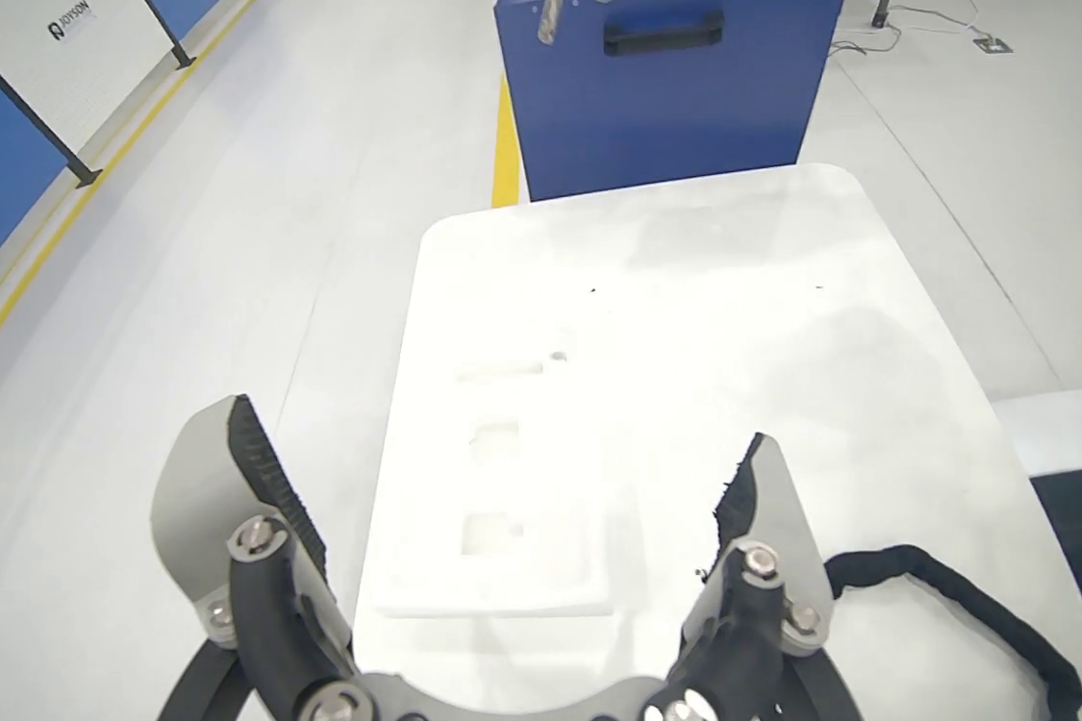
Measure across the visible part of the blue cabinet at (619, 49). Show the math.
Actual size ≈ 40.6 cm
Opposite edges: (501, 49), (829, 49)
Apparent size = 829 − 501 = 328 px
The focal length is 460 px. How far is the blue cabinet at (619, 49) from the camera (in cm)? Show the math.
Distance = focal length × actual size / apparent size = 460 × 40.6 / 328 = 56.9 cm
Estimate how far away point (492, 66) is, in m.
2.224
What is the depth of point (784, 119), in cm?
60.1
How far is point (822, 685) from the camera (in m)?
0.076
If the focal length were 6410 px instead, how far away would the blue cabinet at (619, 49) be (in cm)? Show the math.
Distance = focal length × actual size / apparent size = 6410 × 40.6 / 328 = 793.4 cm
